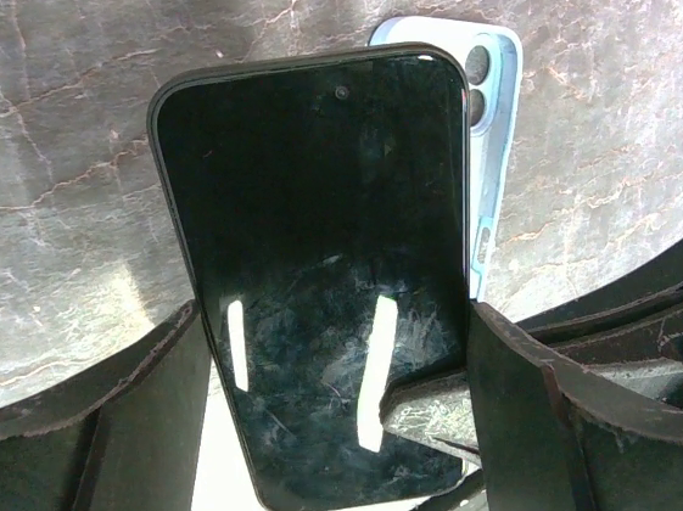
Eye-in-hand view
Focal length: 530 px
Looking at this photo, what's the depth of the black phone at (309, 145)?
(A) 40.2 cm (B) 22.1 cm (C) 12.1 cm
(C)

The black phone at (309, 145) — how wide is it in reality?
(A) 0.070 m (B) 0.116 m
(A)

